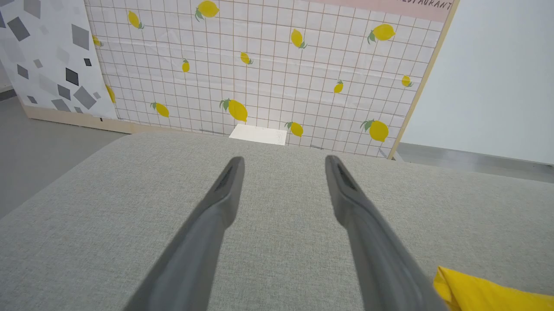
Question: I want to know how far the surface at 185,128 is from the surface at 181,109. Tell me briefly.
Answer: Measured point to point, the surface at 185,128 and the surface at 181,109 are 90 mm apart.

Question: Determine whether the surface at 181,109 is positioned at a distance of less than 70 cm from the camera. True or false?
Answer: false

